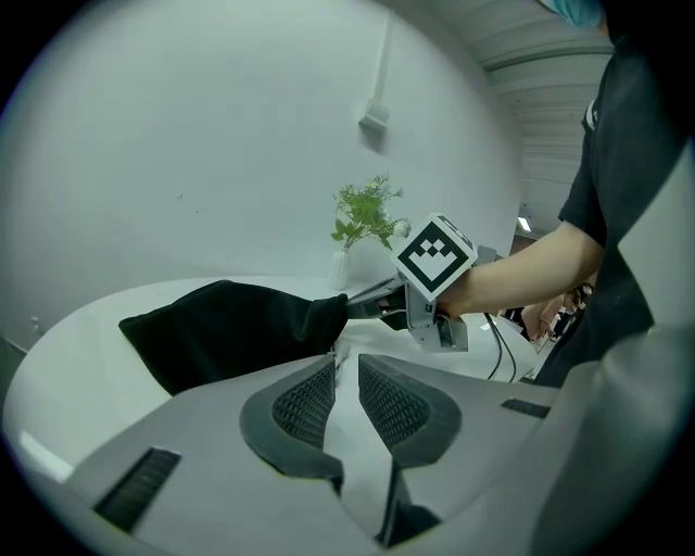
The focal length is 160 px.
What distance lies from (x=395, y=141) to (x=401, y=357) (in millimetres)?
714

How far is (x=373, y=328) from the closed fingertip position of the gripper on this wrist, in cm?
23.6

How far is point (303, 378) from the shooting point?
75mm

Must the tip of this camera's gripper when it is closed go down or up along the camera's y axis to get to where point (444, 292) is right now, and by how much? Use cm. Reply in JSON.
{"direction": "up", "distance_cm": 3.4}

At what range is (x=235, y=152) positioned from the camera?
338 mm

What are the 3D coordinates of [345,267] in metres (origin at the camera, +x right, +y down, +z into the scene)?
(-0.007, -0.026, 0.480)

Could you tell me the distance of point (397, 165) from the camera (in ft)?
1.815

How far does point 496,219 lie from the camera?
104.1 cm

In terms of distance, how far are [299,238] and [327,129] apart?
36.4 centimetres

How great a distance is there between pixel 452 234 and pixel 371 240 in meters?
0.480

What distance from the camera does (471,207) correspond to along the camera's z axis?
2.738ft

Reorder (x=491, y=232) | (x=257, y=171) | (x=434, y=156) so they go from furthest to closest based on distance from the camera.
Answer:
1. (x=491, y=232)
2. (x=434, y=156)
3. (x=257, y=171)

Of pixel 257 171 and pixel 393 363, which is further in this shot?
pixel 257 171

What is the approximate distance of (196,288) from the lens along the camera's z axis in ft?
1.072

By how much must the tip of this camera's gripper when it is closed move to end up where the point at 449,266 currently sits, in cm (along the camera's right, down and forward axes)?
(8.9, -6.3, 3.4)

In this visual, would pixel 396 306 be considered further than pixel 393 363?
Yes

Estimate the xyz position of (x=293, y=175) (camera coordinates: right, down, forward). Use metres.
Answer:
(-0.162, -0.301, 0.429)

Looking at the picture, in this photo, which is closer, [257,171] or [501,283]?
[501,283]

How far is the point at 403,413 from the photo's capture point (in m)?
0.065

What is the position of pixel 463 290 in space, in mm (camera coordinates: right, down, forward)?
(129, 16, 162)

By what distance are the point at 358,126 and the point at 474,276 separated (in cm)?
59.7

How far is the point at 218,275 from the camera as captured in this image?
426mm

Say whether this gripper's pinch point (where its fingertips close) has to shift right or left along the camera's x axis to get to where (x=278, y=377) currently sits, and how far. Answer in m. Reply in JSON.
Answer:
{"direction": "left", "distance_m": 0.044}

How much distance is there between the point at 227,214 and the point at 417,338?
1.773 feet

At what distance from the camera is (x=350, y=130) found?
0.440m

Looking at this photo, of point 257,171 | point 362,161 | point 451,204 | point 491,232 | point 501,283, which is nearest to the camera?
point 501,283

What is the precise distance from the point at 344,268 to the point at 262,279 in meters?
0.250
